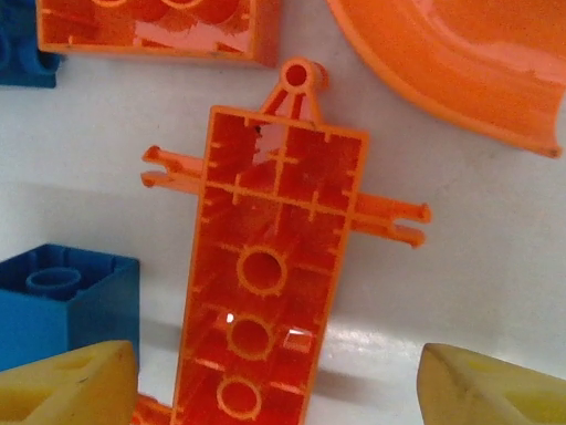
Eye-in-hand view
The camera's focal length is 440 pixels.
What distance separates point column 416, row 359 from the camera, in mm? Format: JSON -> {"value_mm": 112}
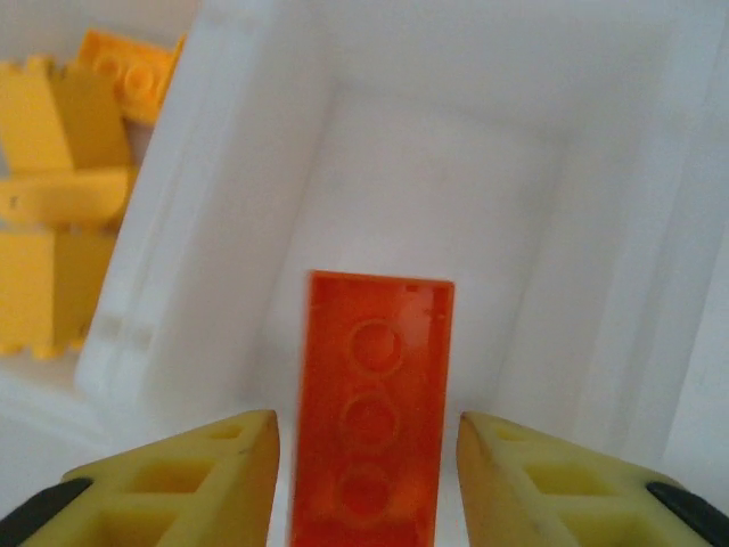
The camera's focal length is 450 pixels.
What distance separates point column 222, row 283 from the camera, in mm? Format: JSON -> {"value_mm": 137}
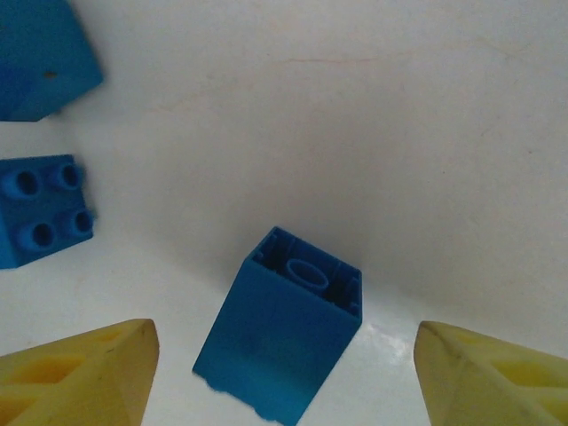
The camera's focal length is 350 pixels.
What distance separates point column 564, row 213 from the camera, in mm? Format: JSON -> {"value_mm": 93}
